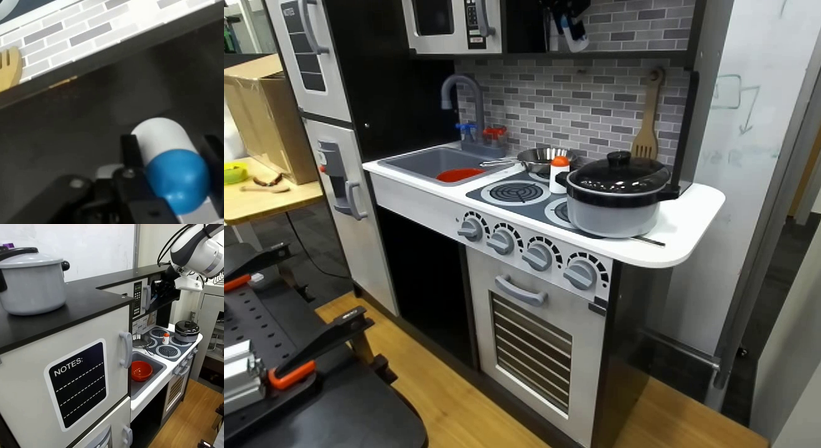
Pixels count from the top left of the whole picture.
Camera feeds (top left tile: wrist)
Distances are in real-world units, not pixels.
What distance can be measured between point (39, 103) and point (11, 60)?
7.89 inches

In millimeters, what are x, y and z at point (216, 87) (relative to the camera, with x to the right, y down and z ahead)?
(53, -13, 183)

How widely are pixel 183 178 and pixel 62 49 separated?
8.91 inches

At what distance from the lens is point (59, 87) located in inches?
5.95

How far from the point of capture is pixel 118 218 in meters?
0.12

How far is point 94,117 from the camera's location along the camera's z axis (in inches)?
6.93

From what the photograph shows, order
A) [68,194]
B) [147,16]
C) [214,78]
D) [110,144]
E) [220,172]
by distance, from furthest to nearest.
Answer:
[147,16] > [110,144] > [214,78] > [220,172] > [68,194]

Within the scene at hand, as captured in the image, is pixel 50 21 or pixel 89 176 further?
pixel 50 21

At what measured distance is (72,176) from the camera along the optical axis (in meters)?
0.12

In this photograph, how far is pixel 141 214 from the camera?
0.318ft

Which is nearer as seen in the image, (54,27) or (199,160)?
(199,160)

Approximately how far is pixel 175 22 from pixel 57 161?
0.10 m

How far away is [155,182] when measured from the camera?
5.78 inches

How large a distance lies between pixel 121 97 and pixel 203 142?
44 mm

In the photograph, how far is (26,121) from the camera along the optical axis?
0.539 feet

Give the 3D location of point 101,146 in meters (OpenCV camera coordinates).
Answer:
(-0.006, 0.020, 0.202)

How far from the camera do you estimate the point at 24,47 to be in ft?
1.17
